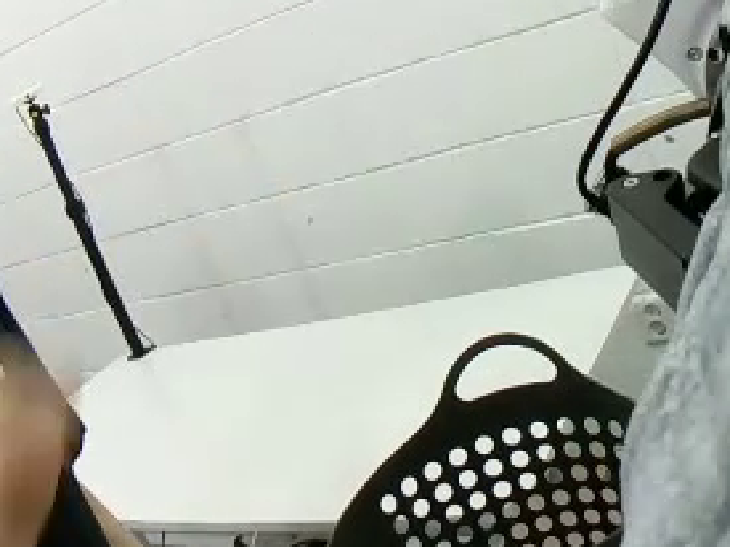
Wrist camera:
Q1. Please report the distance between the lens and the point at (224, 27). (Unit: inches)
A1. 63.5 inches

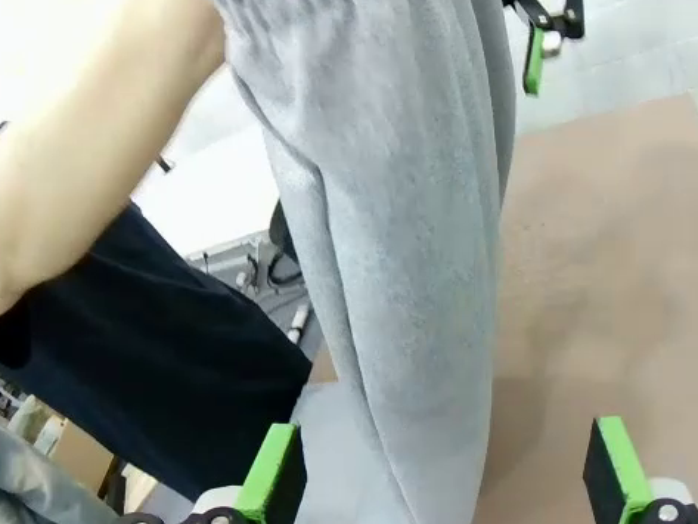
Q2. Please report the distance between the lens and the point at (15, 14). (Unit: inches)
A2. 63.1 inches

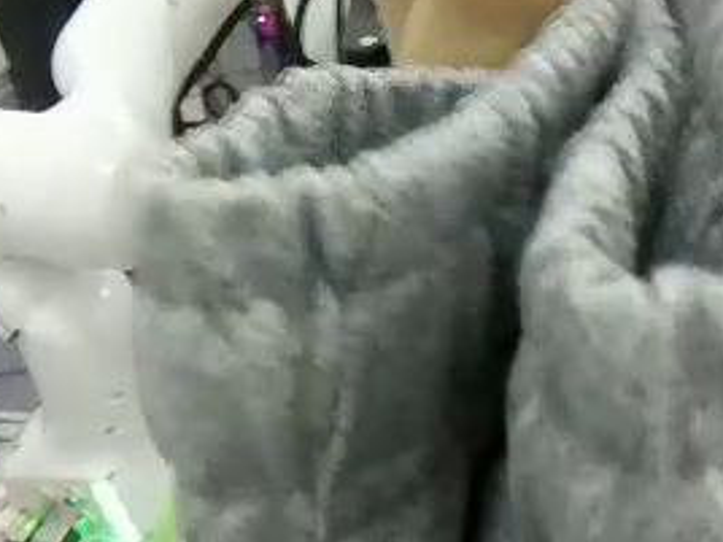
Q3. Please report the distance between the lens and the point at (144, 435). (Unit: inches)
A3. 31.9 inches

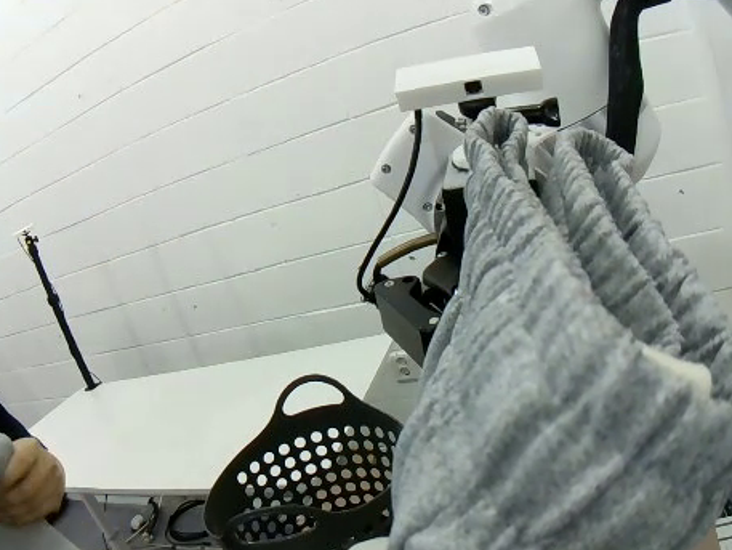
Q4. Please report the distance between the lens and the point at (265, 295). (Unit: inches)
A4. 61.6 inches

